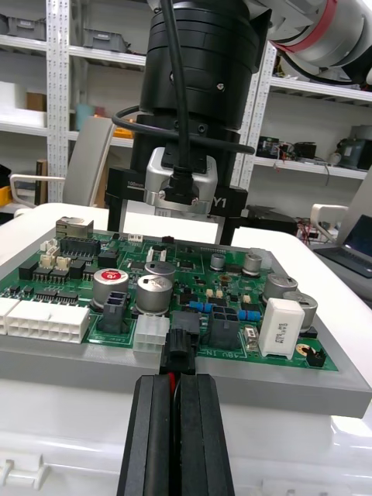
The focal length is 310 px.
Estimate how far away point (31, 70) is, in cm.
230.2
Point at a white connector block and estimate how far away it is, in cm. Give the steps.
Location: (25, 319)
Edge pixels: (45, 339), (49, 303)
Size in the image = sqrt((49 - 45)^2 + (339 - 303)^2) = 36 px
Real size: about 1.6 cm
Depth = focal length * real size / size in the image = 310 * 1.6 / 36 = 13.8 cm
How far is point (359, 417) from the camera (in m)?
0.128
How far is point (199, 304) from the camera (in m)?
0.167
